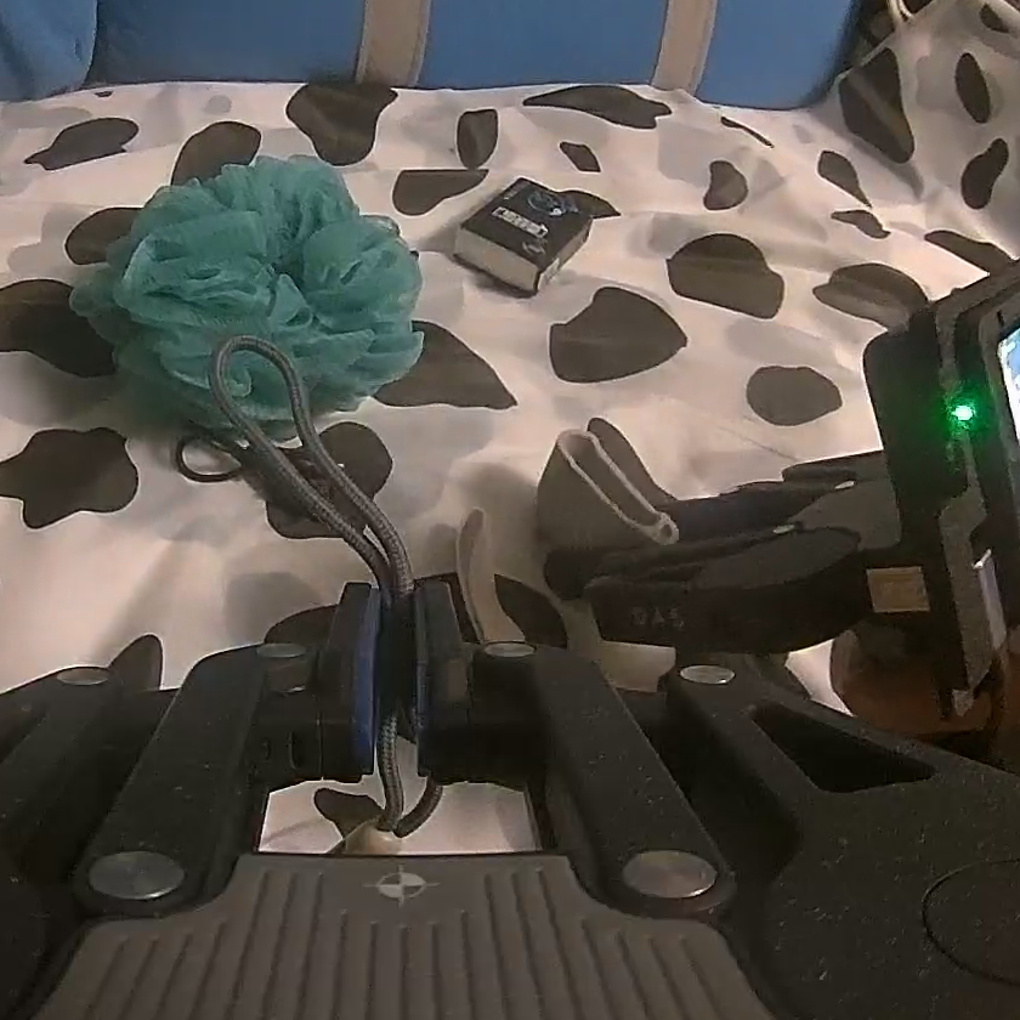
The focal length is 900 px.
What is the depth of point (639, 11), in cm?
59.2
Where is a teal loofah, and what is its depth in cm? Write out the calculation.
Pixel: (268, 250)
Edges: (134, 385), (374, 217)
Size in the image = sqrt((374 - 134)^2 + (385 - 217)^2) = 293 px
Real size ≈ 11.2 cm
Depth = focal length * real size / size in the image = 900 * 11.2 / 293 = 34.4 cm
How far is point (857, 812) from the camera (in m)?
0.06
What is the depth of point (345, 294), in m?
0.33
